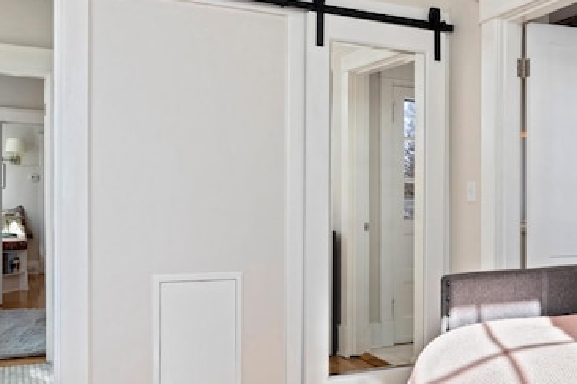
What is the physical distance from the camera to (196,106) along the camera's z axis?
289 cm

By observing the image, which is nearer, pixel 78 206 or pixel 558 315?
pixel 558 315

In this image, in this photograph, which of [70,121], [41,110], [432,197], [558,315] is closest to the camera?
[558,315]

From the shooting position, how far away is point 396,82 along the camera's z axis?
334cm

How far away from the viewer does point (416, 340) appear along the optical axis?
3388 mm

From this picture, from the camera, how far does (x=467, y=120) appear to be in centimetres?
325

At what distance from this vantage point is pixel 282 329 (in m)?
3.06

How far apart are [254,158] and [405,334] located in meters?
1.29

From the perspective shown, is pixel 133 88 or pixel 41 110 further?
pixel 41 110

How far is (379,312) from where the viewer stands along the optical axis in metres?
3.38

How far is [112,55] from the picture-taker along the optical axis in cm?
275

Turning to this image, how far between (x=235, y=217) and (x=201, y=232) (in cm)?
17

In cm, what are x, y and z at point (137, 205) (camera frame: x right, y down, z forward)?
(-65, 6, 280)

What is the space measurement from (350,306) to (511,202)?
0.98 meters

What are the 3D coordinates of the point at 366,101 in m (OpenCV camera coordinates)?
(0.41, -0.48, 3.28)

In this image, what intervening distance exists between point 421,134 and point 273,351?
53.7 inches

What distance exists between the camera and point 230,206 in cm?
297

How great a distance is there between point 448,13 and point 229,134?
1441 millimetres

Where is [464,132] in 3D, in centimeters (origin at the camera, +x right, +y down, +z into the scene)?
(94, -31, 327)

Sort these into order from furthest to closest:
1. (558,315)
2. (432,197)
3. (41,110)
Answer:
(41,110), (432,197), (558,315)

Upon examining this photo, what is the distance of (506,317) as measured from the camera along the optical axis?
1.85 metres

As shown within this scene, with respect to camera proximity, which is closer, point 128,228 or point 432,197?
point 128,228

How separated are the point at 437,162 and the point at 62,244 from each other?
6.22 ft
